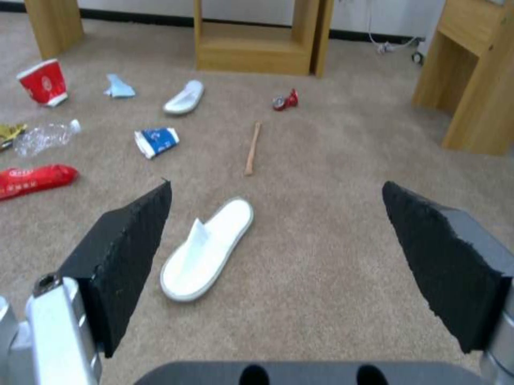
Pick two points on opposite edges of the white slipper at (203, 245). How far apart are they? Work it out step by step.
True span ≈ 9.5 cm
Edges: (188, 235), (226, 262)
Span in pixels = √((226 − 188)² + (262 − 235)²) = 47 px
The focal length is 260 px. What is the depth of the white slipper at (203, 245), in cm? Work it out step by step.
Distance from the camera = focal length × true span ÷ span in pixels = 260 × 9.5 ÷ 47 = 52.6 cm
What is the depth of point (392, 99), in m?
1.23
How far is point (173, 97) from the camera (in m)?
1.05
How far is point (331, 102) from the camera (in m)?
1.15
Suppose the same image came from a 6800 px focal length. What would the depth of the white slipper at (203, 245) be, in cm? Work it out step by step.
Distance from the camera = focal length × true span ÷ span in pixels = 6800 × 9.5 ÷ 47 = 1374.5 cm
